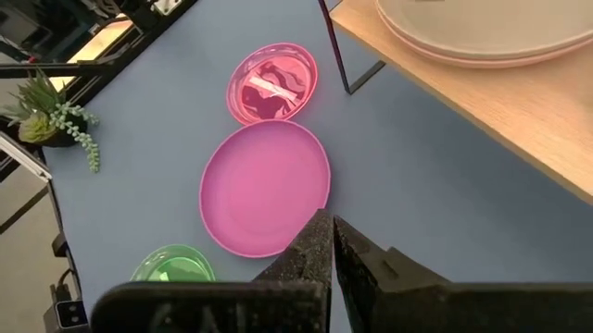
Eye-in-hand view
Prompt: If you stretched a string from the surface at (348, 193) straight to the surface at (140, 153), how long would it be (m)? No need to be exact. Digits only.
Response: 0.39

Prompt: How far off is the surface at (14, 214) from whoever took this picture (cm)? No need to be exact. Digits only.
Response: 202

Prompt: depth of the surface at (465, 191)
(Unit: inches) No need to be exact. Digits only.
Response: 13

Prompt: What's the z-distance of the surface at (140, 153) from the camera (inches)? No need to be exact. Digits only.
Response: 21

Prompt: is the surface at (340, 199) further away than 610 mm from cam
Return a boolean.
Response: false

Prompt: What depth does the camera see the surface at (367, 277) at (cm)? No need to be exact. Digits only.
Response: 6

